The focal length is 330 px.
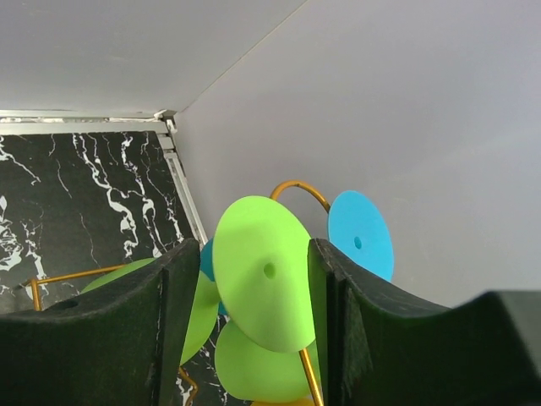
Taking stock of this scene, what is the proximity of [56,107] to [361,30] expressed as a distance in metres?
0.41

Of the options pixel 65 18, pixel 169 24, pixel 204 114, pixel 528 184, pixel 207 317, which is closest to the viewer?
pixel 207 317

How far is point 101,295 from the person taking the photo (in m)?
0.08

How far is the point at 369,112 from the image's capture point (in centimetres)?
37.9

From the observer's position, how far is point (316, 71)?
41.8 cm

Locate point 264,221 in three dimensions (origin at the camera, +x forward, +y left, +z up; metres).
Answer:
(0.165, 0.003, -0.007)

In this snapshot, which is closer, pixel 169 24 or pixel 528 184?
pixel 528 184

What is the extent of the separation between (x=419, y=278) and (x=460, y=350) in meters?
0.36

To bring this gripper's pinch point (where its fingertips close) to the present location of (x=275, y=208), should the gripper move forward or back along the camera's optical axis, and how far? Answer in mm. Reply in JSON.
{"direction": "forward", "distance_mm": 26}

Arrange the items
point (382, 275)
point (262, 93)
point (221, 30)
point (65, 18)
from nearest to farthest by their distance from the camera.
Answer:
point (382, 275), point (65, 18), point (221, 30), point (262, 93)

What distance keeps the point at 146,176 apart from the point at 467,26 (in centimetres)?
44.6

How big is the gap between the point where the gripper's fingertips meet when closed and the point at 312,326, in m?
0.05

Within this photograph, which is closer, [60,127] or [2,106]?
[2,106]

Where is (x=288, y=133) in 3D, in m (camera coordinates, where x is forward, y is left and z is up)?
(0.459, -0.024, 0.100)

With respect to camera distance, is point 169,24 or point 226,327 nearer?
point 226,327

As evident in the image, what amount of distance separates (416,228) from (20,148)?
1.560 feet

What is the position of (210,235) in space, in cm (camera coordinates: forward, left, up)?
(59.1, 10.8, -5.2)

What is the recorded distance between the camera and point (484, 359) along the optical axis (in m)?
0.04

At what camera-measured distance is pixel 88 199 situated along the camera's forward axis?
0.44 metres

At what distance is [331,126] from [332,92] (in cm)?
4.1

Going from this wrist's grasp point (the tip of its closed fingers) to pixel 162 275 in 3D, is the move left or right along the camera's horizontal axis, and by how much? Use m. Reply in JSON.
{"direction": "left", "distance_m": 0.024}

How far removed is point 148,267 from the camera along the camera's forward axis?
0.10 meters

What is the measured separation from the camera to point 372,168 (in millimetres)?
386

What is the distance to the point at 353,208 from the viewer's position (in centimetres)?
24.2

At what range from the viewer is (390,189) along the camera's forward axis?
0.38 metres

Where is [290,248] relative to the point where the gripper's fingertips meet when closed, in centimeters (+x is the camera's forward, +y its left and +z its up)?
(2.3, -1.8, -0.5)

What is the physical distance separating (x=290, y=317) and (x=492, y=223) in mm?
262
